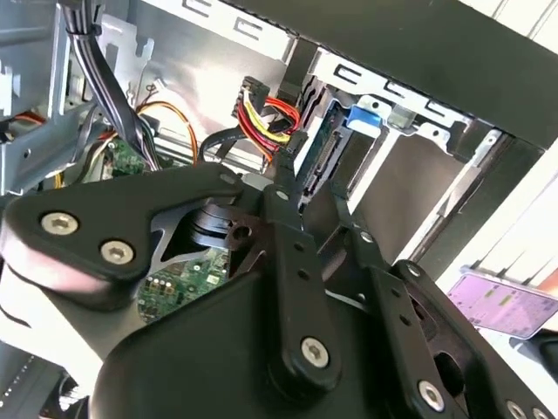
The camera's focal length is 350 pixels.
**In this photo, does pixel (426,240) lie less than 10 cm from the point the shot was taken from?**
Nope

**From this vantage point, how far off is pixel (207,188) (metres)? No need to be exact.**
I'd estimate 0.10 m.

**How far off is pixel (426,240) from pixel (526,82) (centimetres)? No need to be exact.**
My estimate is 9 cm.

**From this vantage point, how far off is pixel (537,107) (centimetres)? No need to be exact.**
Somewhere near 15 cm.

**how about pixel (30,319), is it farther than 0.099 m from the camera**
Nope

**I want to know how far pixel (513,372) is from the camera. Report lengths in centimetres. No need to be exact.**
I'd estimate 9 cm.

